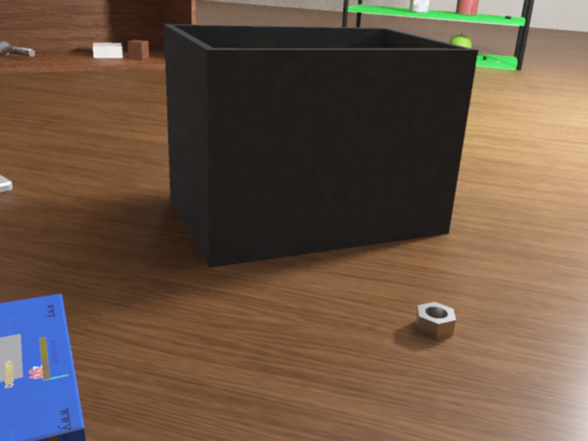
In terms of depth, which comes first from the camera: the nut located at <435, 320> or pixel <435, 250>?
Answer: the nut located at <435, 320>
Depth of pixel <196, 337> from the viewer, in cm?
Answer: 51.8 centimetres
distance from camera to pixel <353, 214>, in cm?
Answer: 67.5 centimetres
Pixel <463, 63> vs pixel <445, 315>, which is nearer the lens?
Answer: pixel <445, 315>
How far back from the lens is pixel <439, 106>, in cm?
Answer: 66.2 centimetres
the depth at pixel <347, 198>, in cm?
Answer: 66.4 centimetres
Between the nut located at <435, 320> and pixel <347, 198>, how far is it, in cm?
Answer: 18.9 centimetres
